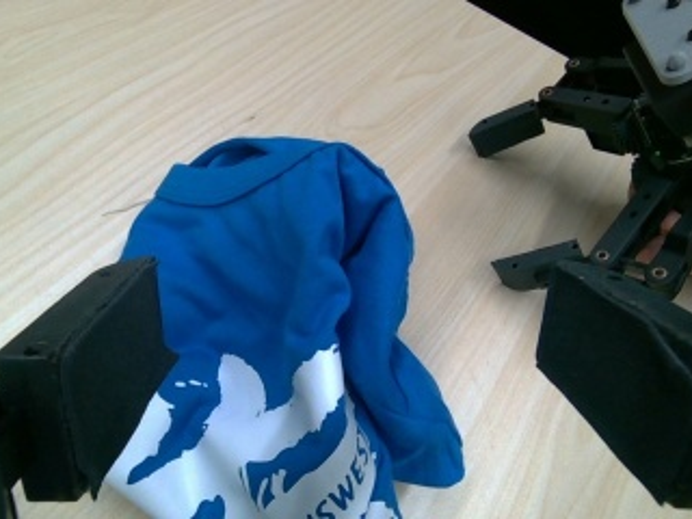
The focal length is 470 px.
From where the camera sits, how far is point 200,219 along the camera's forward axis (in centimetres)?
18.6

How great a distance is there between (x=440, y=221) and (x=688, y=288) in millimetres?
153

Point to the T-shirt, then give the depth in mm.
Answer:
(284, 314), 160 mm

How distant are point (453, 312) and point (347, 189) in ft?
0.350

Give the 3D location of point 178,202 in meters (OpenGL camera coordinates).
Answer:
(-0.071, 0.024, -0.193)

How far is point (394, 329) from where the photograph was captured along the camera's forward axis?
0.160m

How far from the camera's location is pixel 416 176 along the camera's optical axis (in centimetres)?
28.6

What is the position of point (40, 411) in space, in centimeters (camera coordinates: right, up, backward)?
(-4.2, -2.1, -6.1)

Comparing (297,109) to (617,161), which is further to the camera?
(617,161)

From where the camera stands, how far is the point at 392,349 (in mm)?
167

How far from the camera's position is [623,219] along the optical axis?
0.721ft

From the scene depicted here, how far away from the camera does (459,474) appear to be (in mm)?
168

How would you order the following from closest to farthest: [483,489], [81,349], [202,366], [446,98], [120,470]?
[81,349] → [120,470] → [202,366] → [483,489] → [446,98]

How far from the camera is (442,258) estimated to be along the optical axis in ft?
0.844

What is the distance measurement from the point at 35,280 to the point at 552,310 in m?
0.204

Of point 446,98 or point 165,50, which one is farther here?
point 446,98

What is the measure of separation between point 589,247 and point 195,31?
288 millimetres

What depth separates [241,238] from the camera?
0.176 metres
